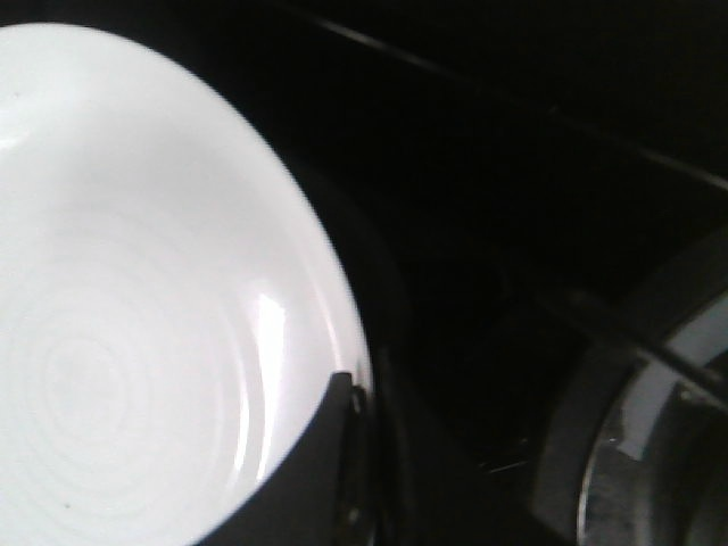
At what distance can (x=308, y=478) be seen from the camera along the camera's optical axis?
0.071 m

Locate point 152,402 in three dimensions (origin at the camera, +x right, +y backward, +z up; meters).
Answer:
(-0.050, -0.135, -0.034)

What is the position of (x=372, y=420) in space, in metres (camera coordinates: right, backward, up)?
(0.002, -0.094, -0.027)

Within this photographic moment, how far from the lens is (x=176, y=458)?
0.438ft

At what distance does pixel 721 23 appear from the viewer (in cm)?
15.7

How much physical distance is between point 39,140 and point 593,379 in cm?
15.4

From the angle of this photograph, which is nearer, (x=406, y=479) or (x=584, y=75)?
(x=406, y=479)

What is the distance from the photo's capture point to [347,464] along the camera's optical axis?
7.7 cm

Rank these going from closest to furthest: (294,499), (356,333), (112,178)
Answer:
(294,499) → (356,333) → (112,178)

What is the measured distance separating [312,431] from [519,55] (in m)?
0.131

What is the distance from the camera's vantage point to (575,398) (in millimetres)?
149

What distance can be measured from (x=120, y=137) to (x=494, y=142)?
10.3 centimetres

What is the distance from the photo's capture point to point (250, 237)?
0.131 meters

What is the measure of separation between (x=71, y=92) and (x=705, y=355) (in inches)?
6.68

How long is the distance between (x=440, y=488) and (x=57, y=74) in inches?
5.03

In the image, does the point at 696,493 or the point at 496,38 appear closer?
the point at 696,493

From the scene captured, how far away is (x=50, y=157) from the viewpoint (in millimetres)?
141

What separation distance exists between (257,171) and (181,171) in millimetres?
20

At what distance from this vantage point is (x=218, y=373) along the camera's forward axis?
0.133m

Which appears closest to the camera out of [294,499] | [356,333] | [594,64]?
[294,499]

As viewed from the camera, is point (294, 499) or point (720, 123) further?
point (720, 123)

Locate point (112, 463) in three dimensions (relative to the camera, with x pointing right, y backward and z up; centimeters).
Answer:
(-6.0, -13.7, -4.9)

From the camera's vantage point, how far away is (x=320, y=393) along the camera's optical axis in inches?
4.77
